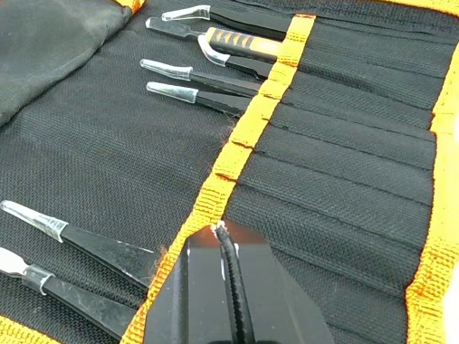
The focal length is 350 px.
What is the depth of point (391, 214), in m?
0.113
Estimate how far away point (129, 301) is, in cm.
10.0
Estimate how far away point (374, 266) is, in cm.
10.4
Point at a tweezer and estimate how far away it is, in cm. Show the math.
Pixel: (243, 88)
Endpoints: (140, 62), (257, 91)
Apparent size = sqrt((257 - 140)^2 + (91 - 62)^2) = 121 px
True size ≈ 5.6 cm
Depth = focal length * true size / apparent size = 350 * 5.6 / 121 = 16.2 cm
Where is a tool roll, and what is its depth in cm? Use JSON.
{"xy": [23, 104], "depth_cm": 14.4}
